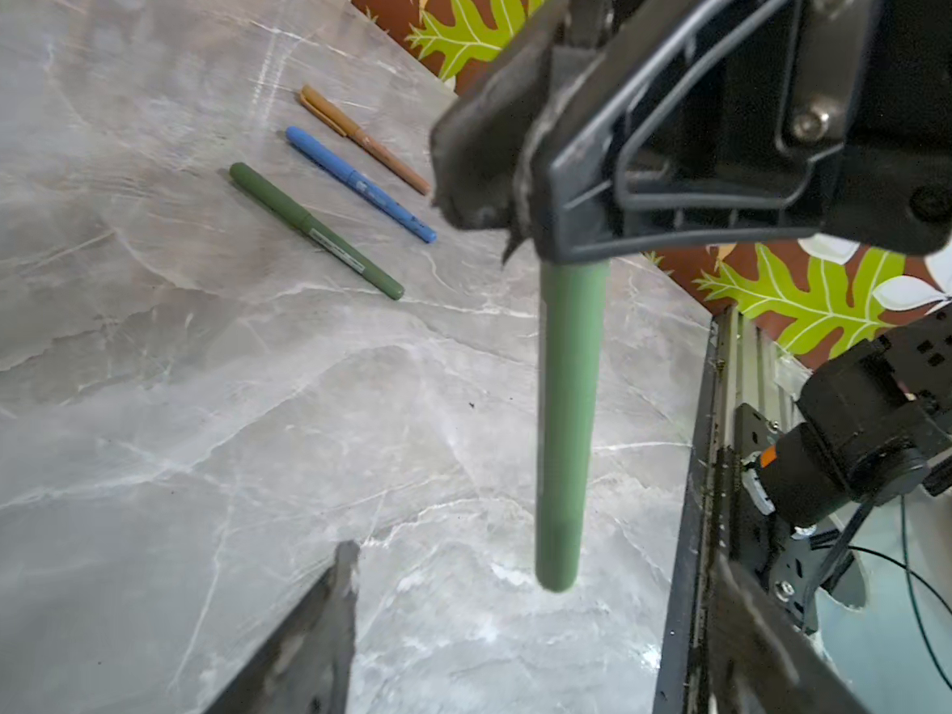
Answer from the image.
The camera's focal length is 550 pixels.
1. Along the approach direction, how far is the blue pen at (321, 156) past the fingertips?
about 36.9 cm
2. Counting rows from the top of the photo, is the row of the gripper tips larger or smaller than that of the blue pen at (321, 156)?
larger
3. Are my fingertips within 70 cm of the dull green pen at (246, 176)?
yes
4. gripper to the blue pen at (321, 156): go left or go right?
left
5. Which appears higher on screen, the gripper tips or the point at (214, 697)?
the gripper tips
